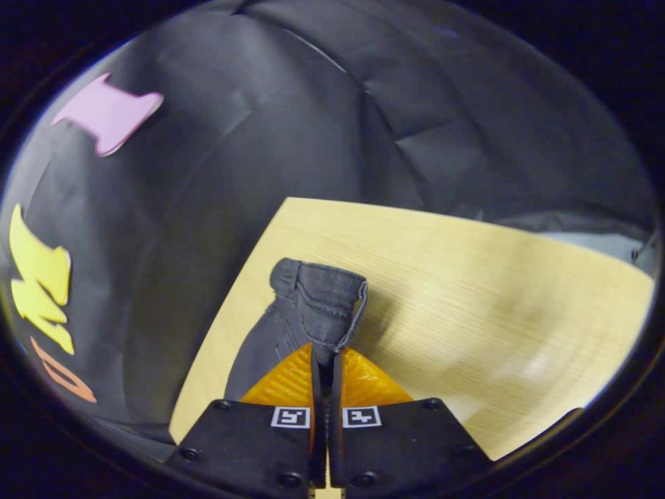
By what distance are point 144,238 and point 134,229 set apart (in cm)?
2.8

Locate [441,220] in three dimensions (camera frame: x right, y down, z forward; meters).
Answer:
(0.101, -0.031, 0.187)

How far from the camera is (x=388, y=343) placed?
0.160 m

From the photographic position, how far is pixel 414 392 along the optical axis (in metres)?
0.121

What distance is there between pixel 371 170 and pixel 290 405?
0.606 meters

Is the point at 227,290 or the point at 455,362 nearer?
the point at 455,362

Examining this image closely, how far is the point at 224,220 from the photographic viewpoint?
16.30 inches

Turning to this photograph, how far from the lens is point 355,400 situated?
0.075 metres

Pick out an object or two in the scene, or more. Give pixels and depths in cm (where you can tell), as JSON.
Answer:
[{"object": "table", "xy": [470, 297], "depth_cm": 13.7}, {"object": "jeans", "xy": [316, 297]}]

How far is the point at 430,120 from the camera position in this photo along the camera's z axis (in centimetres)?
50.6

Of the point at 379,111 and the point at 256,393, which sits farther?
the point at 379,111

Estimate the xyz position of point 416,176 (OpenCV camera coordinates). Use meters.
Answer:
(0.290, -0.285, 0.686)

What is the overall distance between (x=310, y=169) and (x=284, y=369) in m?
0.473

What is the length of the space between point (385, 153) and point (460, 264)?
56.4 centimetres

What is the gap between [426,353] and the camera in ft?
0.444

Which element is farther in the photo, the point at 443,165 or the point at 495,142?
the point at 443,165

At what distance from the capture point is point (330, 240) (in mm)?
283

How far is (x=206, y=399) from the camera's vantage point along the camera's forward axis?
288 mm
